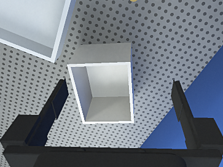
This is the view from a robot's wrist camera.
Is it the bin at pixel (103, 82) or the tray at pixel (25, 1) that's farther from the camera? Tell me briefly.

The bin is further.

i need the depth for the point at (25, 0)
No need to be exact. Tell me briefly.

Around 0.33 meters.

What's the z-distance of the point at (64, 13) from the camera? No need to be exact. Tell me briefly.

Somewhere near 0.30 meters.

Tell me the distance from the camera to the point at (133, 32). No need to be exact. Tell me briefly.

The depth is 0.35 meters.

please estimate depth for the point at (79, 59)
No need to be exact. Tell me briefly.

Around 0.32 meters.

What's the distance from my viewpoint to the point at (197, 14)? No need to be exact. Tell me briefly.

About 0.31 meters.

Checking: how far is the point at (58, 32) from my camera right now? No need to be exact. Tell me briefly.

Somewhere near 0.32 meters.

